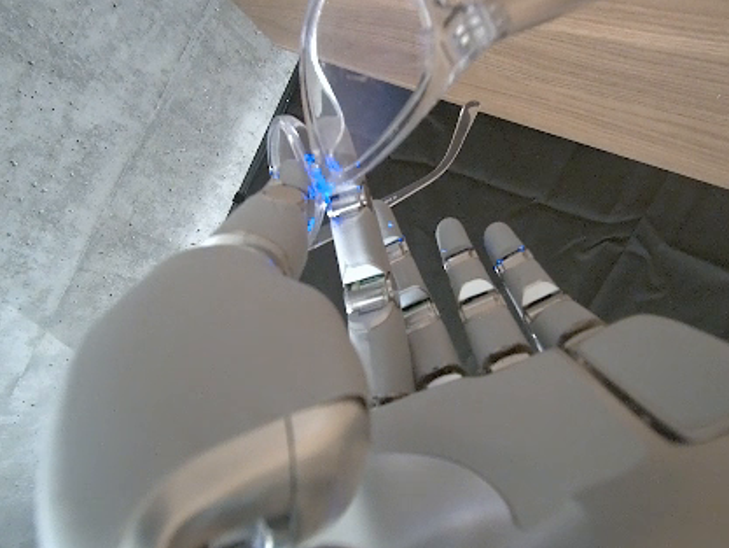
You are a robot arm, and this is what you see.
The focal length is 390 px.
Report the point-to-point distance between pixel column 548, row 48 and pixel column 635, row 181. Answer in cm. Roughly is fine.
approx 17 cm
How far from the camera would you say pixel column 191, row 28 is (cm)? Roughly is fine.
It's 81 cm away.
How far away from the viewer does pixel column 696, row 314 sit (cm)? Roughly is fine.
Roughly 35 cm.
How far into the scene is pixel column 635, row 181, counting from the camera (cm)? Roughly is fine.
It's 42 cm away.
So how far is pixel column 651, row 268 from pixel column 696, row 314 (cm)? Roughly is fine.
Around 6 cm.
